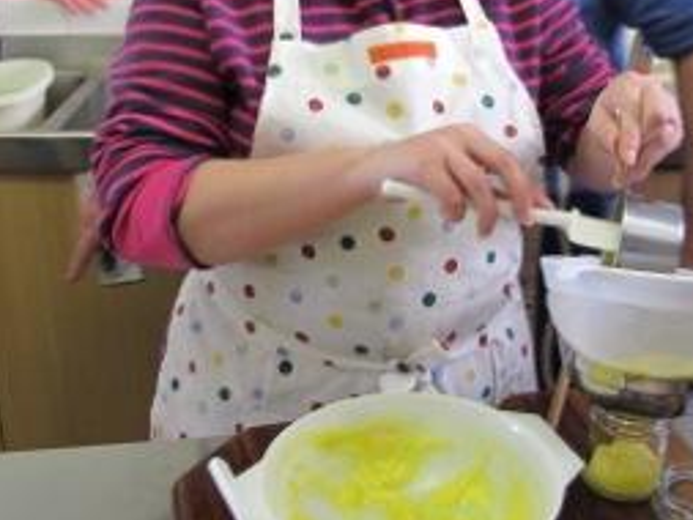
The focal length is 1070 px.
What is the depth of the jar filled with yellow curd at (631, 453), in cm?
82.3
